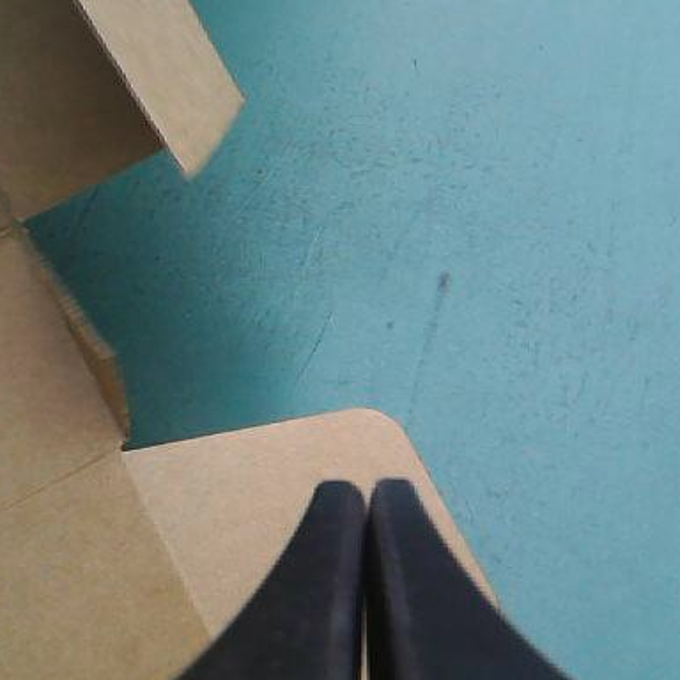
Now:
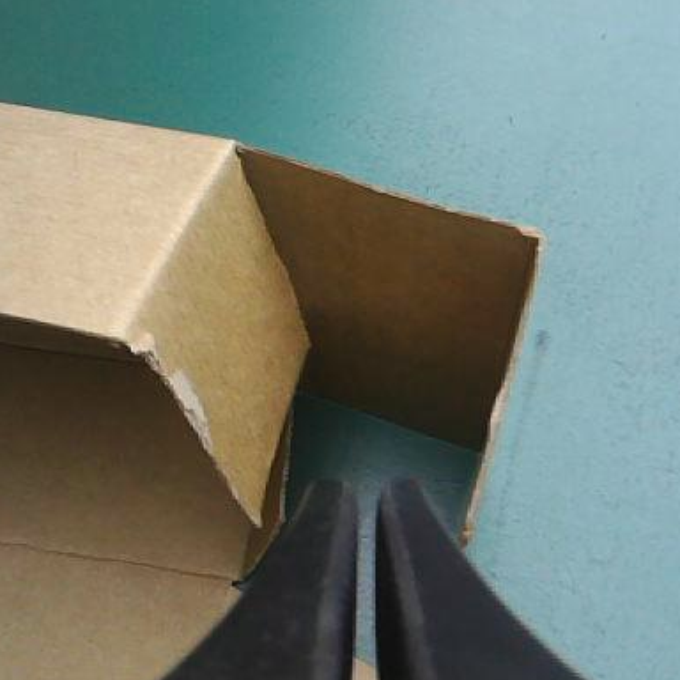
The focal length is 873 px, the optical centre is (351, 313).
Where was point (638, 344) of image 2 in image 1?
[537, 283]
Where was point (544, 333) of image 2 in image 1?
[446, 275]
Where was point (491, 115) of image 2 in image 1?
[395, 58]
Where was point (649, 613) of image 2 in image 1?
[543, 541]
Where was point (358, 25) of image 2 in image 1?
out of view
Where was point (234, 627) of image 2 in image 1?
on the gripper
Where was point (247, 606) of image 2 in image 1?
on the gripper
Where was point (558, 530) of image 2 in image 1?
[458, 465]
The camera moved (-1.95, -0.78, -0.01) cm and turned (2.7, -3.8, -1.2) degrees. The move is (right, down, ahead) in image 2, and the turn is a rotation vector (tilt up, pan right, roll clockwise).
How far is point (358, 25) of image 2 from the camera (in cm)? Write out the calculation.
In image 1: out of view, so can't triangulate
Estimated depth ≈ 55.8 cm
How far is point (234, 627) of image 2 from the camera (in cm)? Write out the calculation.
In image 1: it moves with the camera, so can't triangulate
Estimated depth ≈ 8.3 cm
